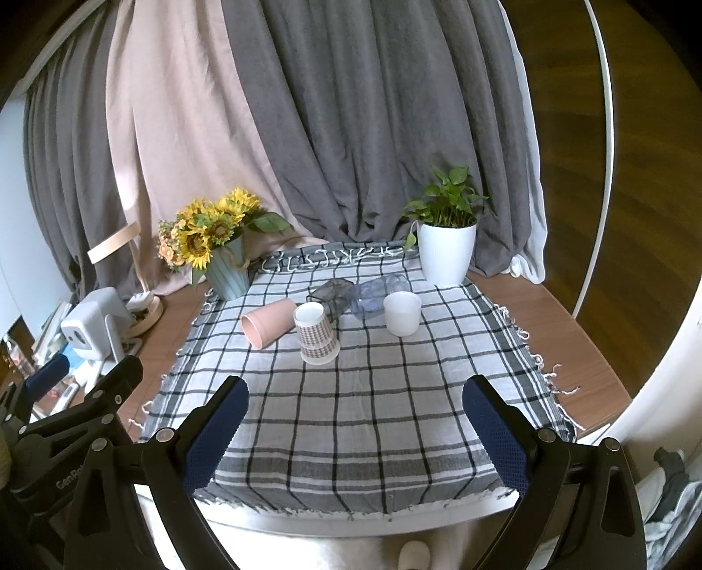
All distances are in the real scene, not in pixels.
Straight-line distance, pixel (535, 153) to pixel (229, 176): 0.77 m.
The image puts pixel (336, 396) at a depth of 0.40 m.
For pixel (353, 427) versus pixel (535, 153), closer to the camera is pixel (353, 427).
In camera coordinates, pixel (415, 181) has a depth of 0.66 m.
By my estimate, pixel (439, 106) is 0.47 m from the camera.
